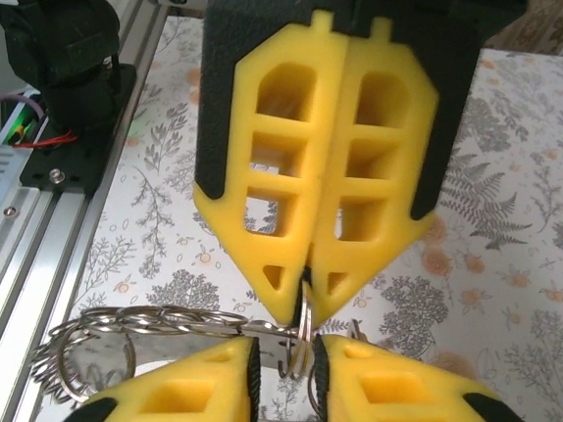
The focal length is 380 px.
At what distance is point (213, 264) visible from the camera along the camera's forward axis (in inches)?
13.45

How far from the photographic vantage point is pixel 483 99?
0.530m

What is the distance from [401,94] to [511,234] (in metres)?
0.390

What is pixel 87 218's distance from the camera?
0.358 metres

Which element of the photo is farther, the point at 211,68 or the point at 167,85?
the point at 167,85

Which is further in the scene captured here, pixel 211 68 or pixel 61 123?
pixel 61 123

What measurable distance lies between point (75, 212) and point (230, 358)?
13.20 inches

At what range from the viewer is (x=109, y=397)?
0.211 feet

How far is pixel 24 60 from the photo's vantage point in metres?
0.317

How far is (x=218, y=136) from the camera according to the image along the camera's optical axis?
0.072 meters

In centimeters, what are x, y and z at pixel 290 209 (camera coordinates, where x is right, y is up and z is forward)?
(0.2, 0.0, 8.1)

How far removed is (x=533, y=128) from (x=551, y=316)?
0.902 ft

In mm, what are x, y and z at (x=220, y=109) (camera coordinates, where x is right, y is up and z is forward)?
(-11, 19, 71)

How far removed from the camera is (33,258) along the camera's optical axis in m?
0.329

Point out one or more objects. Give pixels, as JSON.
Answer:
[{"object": "ring chain", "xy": [153, 318]}, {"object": "keyring", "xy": [303, 331]}]

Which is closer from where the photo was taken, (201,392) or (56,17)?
(201,392)

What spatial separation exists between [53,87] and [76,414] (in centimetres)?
37.2

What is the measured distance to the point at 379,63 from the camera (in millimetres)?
71
